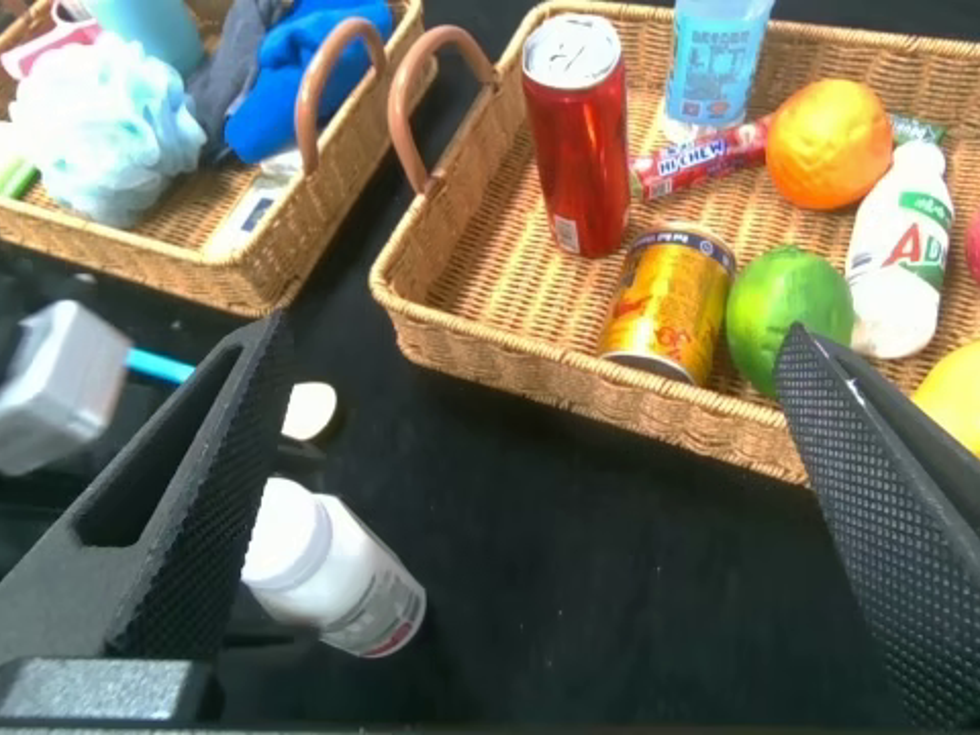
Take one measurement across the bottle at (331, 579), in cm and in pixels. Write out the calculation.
Physical size: about 4.8 cm
Opposite edges: (310, 627), (359, 520)
Size in pixels = sqrt((359 - 310)^2 + (627 - 520)^2) = 118 px
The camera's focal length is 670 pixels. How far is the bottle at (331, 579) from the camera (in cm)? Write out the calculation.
Depth = focal length * physical size / size in pixels = 670 * 4.8 / 118 = 27.3 cm
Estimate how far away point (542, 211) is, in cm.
49.3
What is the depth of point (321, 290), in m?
0.50
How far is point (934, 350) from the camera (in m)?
0.39
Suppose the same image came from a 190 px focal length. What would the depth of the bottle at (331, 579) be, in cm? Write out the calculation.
Depth = focal length * physical size / size in pixels = 190 * 4.8 / 118 = 7.7 cm
